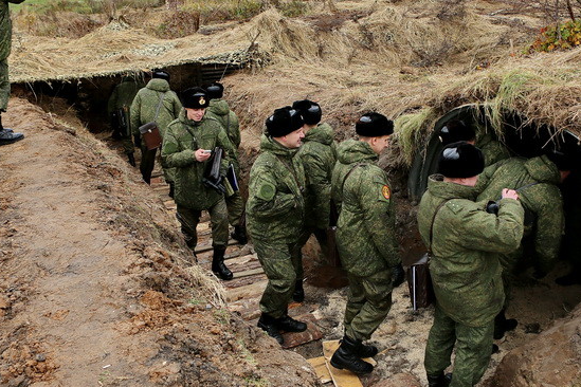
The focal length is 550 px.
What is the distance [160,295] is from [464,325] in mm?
2099

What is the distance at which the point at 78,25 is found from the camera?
1680 centimetres

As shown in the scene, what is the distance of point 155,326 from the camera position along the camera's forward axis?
3334 mm

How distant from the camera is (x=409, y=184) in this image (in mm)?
6119

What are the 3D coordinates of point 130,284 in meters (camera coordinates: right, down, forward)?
(-1.07, 0.61, 3.78)

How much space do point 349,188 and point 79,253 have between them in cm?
210

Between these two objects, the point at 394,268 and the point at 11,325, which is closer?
the point at 11,325

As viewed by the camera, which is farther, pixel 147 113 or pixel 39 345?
pixel 147 113

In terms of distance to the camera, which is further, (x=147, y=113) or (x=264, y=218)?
(x=147, y=113)

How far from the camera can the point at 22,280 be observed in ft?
12.6

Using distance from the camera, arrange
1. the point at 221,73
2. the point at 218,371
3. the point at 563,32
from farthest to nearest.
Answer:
1. the point at 221,73
2. the point at 563,32
3. the point at 218,371

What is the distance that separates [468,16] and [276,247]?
37.8 ft

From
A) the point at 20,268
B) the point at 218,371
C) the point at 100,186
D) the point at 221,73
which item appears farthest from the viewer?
the point at 221,73

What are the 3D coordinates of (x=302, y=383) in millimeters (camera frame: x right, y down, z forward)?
(76, 1158, 3385)

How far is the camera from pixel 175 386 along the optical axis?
2.84 meters

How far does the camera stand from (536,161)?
425cm

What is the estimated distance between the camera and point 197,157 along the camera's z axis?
18.6 feet

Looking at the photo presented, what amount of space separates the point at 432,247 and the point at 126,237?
2467 mm

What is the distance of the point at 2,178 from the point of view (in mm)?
5698

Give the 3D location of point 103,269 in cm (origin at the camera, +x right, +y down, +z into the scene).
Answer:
(-133, 54, 401)

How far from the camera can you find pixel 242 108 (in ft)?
32.8

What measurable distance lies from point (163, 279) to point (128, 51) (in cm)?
977

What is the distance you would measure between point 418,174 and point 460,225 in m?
2.56
